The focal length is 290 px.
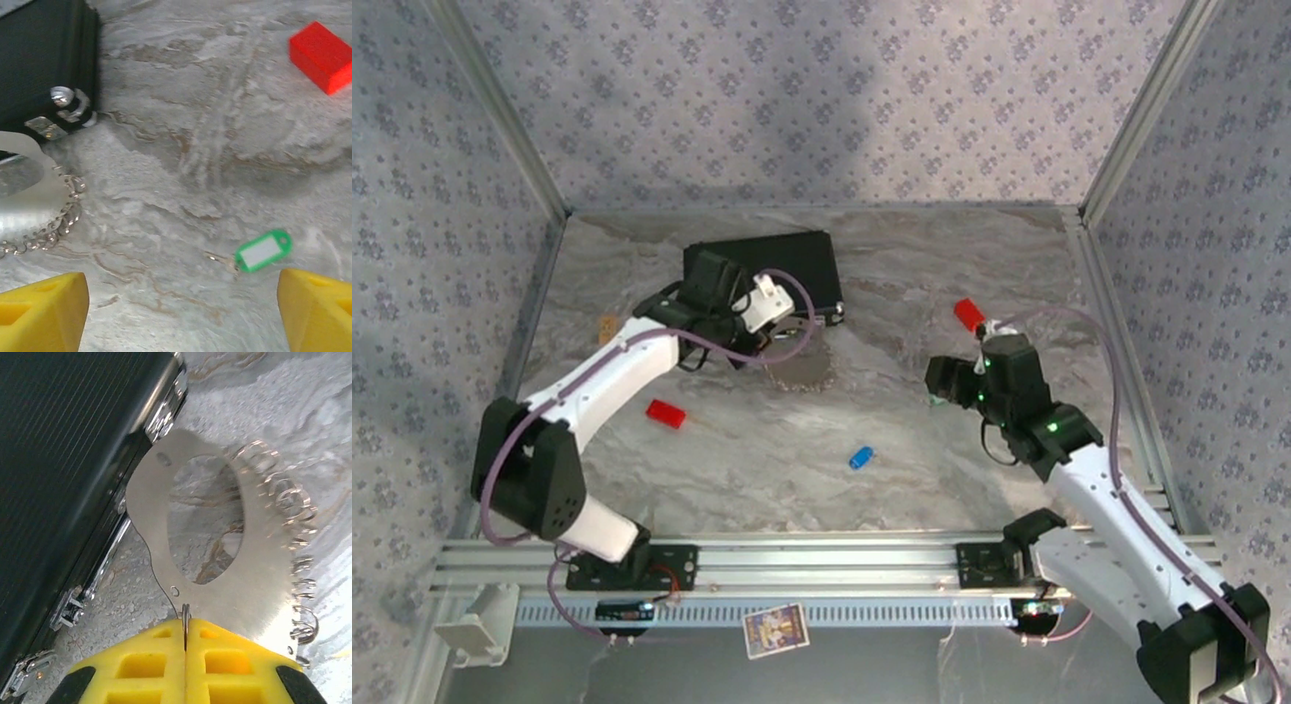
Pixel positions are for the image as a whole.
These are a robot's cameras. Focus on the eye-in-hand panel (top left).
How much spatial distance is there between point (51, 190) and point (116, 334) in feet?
0.55

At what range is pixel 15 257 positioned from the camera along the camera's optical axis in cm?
33.0

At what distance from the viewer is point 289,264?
0.22 metres

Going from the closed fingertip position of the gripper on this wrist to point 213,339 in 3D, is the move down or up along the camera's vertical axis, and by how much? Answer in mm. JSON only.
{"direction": "down", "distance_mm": 95}

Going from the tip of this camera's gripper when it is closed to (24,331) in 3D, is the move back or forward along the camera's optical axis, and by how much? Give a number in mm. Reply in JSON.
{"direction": "back", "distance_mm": 33}

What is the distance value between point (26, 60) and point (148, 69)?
0.477 feet

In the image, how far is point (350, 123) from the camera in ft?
0.80

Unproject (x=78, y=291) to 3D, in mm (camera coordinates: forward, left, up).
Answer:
(89, 30, -36)

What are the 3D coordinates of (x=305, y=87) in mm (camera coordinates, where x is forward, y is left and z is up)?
(271, -125, 85)

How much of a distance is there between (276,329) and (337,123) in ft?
0.58

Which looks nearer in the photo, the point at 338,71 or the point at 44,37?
the point at 338,71

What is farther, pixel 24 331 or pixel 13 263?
pixel 13 263

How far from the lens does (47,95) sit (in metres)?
0.30

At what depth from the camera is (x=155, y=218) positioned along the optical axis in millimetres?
282

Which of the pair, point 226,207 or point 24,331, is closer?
point 24,331

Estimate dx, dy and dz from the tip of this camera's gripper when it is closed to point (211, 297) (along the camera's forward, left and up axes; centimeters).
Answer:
(14.4, -2.7, -6.6)

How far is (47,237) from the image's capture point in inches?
12.40

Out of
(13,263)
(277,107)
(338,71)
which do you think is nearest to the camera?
(338,71)

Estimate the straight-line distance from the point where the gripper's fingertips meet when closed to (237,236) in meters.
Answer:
0.16

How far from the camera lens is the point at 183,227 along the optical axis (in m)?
0.27

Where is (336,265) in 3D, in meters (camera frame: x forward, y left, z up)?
(0.212, -0.121, -0.067)

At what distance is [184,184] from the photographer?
28.3 centimetres

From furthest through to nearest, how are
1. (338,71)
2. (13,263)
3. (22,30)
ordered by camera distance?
(22,30)
(13,263)
(338,71)

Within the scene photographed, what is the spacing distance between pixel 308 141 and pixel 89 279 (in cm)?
24.6

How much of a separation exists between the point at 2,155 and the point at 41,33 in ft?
0.54

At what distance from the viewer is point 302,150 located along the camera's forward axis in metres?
0.25

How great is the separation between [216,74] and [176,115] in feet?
0.21
